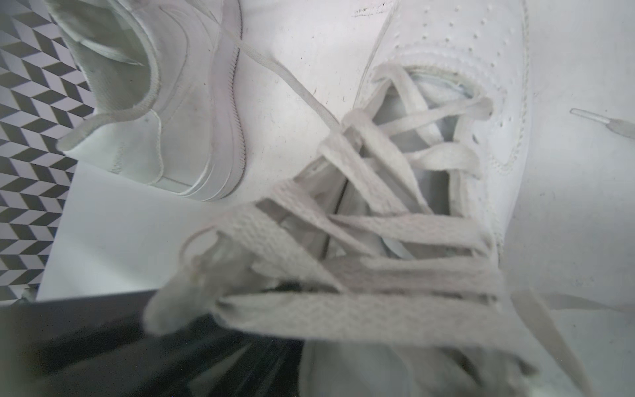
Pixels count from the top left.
### what depth is pixel column 298, row 81 at
200 mm

### what depth is pixel column 351, row 50 at
186 mm

### what depth is pixel column 189, row 14 at
173 mm

